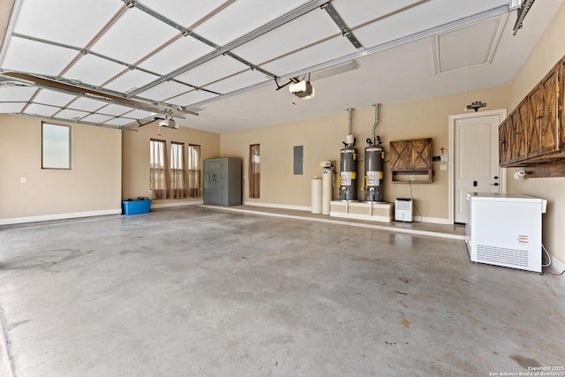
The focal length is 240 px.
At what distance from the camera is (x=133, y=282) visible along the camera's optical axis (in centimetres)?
283

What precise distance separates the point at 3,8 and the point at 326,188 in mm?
6722

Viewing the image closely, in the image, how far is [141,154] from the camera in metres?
8.46

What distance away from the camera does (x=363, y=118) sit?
6973 millimetres

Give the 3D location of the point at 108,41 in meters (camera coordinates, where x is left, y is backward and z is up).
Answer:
(2.03, -2.84, 1.72)

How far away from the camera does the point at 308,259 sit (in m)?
3.67

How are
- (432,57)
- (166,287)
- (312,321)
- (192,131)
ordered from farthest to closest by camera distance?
(192,131) → (432,57) → (166,287) → (312,321)

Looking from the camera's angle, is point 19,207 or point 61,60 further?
point 19,207

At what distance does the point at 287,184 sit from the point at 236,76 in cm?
525

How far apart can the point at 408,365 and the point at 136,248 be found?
422 cm

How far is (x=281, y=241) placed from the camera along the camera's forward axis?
15.3ft

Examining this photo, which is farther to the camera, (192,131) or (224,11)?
(192,131)

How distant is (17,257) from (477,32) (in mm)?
7342

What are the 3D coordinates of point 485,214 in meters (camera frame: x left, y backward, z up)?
(-2.83, -3.38, -0.36)

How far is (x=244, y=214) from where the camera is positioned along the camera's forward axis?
8.07 metres

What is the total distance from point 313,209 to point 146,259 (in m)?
4.99

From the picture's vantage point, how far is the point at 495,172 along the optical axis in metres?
5.28

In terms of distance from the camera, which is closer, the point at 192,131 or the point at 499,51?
the point at 499,51

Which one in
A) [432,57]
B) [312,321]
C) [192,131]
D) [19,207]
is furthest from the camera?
[192,131]

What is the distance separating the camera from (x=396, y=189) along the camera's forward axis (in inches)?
255

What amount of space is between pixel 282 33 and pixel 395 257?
3423 millimetres

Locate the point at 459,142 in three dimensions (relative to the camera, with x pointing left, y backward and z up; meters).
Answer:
(-4.10, -5.65, 1.06)

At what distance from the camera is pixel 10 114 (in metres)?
6.00
